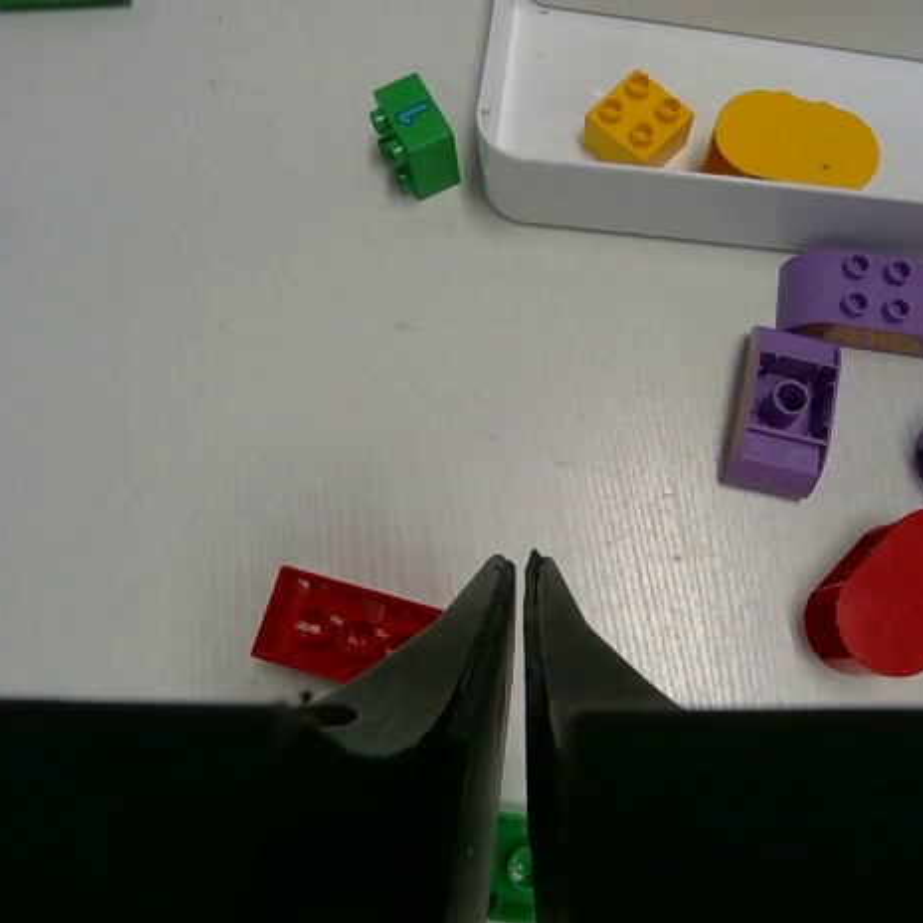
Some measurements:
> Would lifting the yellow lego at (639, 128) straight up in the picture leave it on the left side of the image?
No.
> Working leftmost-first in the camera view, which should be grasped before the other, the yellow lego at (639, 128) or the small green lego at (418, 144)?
The small green lego.
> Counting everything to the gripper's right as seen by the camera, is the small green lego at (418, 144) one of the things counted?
No.
